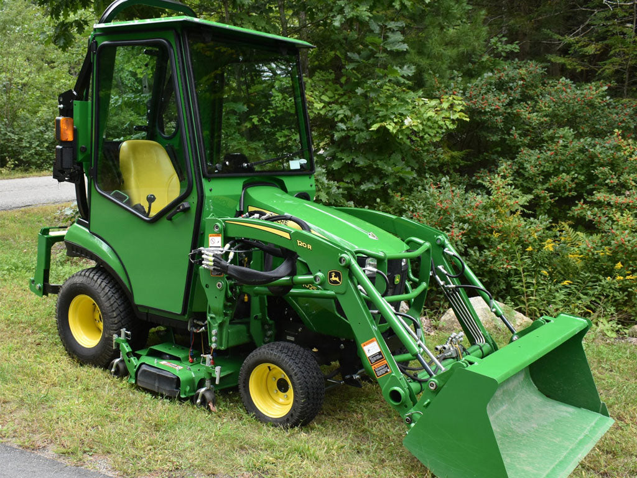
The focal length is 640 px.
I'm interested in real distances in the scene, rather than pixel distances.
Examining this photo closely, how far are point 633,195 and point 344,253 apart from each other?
17.0ft

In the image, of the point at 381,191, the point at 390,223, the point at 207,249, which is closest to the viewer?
the point at 207,249

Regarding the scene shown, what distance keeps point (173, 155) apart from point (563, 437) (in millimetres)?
2906

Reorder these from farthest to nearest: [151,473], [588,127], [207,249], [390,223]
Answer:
[588,127] > [390,223] > [207,249] > [151,473]

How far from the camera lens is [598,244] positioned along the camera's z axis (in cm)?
650

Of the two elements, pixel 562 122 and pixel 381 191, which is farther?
pixel 562 122

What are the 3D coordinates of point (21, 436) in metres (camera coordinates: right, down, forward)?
(-1.69, 1.12, 3.62)

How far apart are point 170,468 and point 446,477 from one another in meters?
1.41

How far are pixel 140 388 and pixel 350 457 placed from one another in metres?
1.66

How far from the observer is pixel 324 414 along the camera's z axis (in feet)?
13.3

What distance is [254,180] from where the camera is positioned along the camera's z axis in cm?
432

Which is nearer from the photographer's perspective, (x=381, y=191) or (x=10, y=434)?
(x=10, y=434)

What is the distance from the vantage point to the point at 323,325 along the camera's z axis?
3949mm

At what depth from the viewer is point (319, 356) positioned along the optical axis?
4.02 metres

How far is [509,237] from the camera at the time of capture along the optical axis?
6.53 meters

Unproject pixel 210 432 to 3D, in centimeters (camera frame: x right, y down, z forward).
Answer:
(-62, 112, 367)

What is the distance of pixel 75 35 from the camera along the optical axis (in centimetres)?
819

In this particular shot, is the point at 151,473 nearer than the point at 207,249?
Yes

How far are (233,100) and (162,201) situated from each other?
854 millimetres

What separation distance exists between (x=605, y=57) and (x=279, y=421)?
1031 centimetres

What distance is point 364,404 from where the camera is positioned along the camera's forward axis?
13.8 ft

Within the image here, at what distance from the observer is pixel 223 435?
3619mm

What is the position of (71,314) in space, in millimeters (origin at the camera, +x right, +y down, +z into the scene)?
(-1859, 570, 4797)
